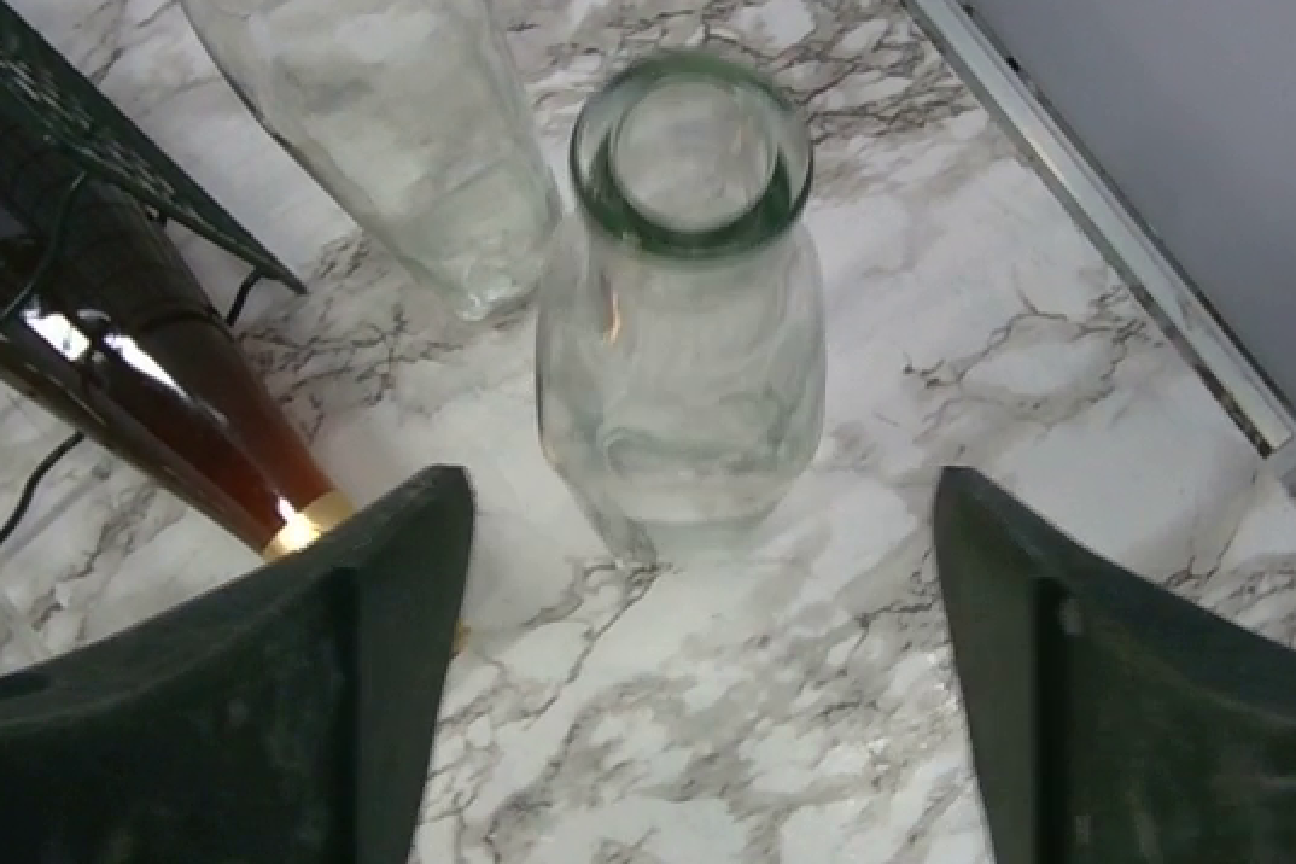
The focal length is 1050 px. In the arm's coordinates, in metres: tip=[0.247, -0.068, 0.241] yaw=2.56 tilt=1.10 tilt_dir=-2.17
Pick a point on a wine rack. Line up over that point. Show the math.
Wine rack: pixel (18, 68)
Where the gripper would land: (711, 555)
Gap right in the picture ≈ -0.179 m
Gap up in the picture ≈ 0.119 m
Picture right, in the arm's axes = (cos(yaw), sin(yaw)) = (cos(2.56), sin(2.56)) = (-0.836, 0.549)
Picture up, in the arm's axes = (-sin(yaw), cos(yaw)) = (-0.549, -0.836)
Move = gap right × picture right + gap up × picture up = -0.179 × (-0.836, 0.549) + 0.119 × (-0.549, -0.836) = (0.084, -0.198) m
Target = tip + move = (0.247, -0.068) + (0.084, -0.198) = (0.331, -0.266) m
Distance to move = √(0.084² + (-0.198)²) = 0.215 m
Lined up to begin with (within 0.02 m)? 0.215 ≥ 0.02, so no
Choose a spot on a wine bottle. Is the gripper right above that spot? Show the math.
Wine bottle: pixel (117, 351)
Where the gripper would land: (711, 555)
Gap right in the picture ≈ -0.178 m
Gap up in the picture ≈ 0.058 m
Picture right, in the arm's axes = (cos(yaw), sin(yaw)) = (cos(2.56), sin(2.56)) = (-0.836, 0.549)
Picture up, in the arm's axes = (-sin(yaw), cos(yaw)) = (-0.549, -0.836)
Move = gap right × picture right + gap up × picture up = -0.178 × (-0.836, 0.549) + 0.058 × (-0.549, -0.836) = (0.117, -0.146) m
Target = tip + move = (0.247, -0.068) + (0.117, -0.146) = (0.364, -0.214) m
Distance to move = √(0.117² + (-0.146)²) = 0.187 m
Lined up (within 0.02 m)? 0.187 ≥ 0.02, so no
